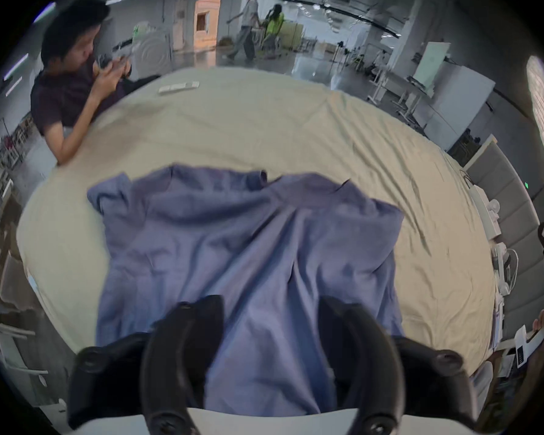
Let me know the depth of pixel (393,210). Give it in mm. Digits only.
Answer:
260
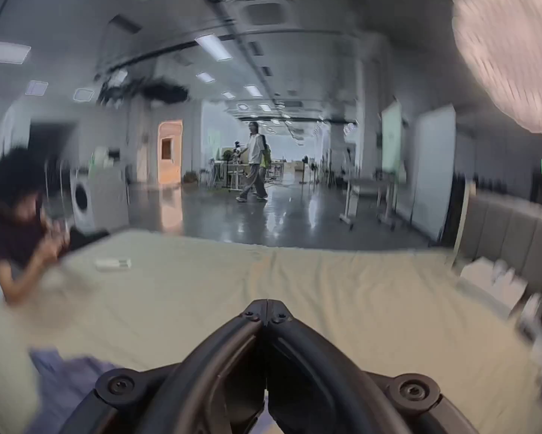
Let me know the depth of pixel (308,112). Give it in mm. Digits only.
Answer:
6057
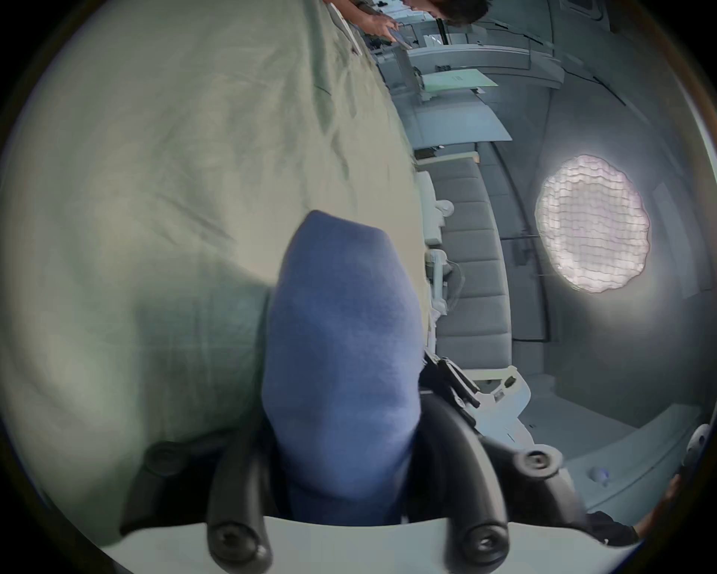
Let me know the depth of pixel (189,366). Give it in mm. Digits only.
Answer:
66
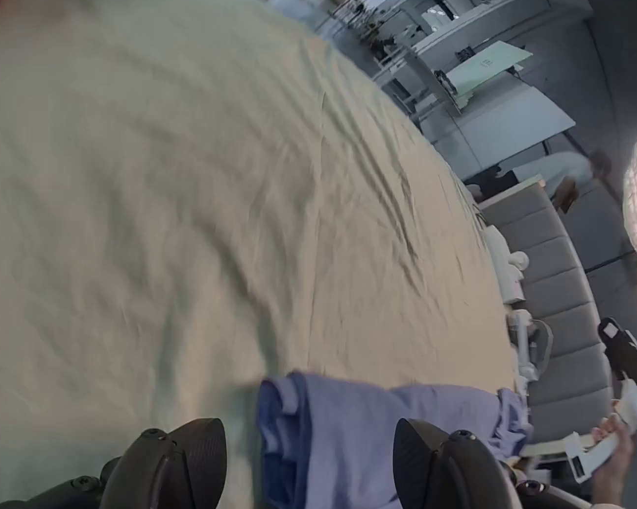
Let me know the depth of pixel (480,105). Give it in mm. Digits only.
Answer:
3136
